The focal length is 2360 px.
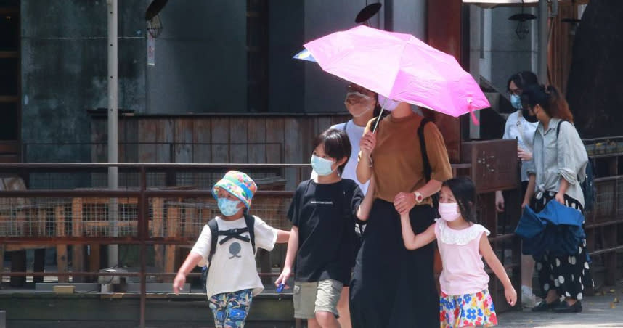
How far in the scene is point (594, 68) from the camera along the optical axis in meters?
30.0

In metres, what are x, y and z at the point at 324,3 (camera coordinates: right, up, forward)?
(0.18, 2.26, 33.25)

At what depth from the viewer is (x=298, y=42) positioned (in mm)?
32281

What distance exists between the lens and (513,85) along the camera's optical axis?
867 inches

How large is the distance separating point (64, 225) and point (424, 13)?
12.5ft

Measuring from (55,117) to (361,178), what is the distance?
1416 cm

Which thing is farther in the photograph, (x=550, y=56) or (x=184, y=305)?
(x=550, y=56)

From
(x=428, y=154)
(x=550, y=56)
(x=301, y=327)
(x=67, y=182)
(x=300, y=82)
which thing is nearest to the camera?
(x=428, y=154)

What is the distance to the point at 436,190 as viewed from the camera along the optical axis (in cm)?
1364

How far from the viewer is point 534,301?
68.5 feet

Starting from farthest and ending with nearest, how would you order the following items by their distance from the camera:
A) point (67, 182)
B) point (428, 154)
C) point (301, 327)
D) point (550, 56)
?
point (550, 56)
point (67, 182)
point (301, 327)
point (428, 154)

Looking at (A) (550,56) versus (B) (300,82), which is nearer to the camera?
(B) (300,82)

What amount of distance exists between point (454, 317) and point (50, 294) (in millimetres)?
6299

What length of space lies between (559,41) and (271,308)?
105 feet

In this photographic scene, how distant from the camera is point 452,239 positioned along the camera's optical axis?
1400cm

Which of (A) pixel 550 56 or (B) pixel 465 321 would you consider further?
(A) pixel 550 56

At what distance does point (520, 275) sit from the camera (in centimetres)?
2098

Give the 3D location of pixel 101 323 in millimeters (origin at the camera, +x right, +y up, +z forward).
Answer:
(-1745, -1323, 19562)

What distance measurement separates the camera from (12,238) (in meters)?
19.3

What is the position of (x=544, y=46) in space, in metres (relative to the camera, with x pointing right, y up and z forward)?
(3.03, 1.52, 30.61)

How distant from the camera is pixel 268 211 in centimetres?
1898

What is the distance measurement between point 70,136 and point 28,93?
27.4 inches

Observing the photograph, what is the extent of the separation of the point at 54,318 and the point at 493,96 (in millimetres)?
21099
